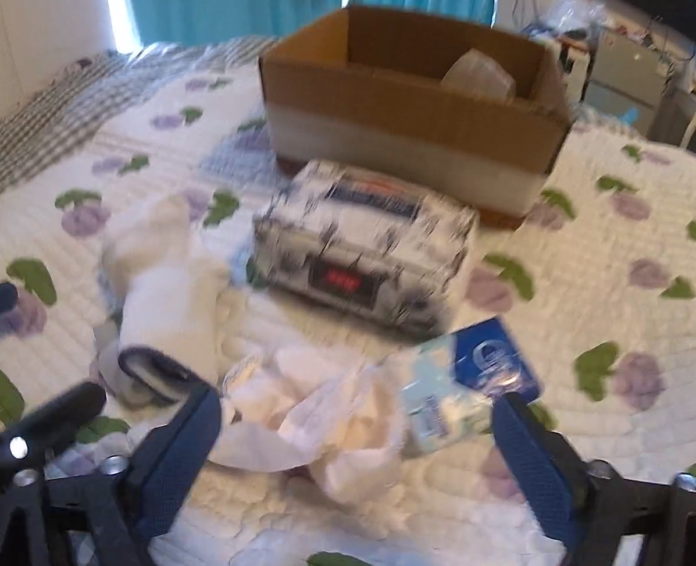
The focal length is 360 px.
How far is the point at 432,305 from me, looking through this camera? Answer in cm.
Around 17.4 cm.
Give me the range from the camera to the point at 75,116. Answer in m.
The depth is 0.334 m.
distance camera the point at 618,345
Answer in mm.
Looks like 190 mm.
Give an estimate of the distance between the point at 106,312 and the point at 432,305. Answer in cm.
It's about 20.8 cm.
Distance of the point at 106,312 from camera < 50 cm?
yep
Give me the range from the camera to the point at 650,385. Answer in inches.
Roughly 6.4 in.
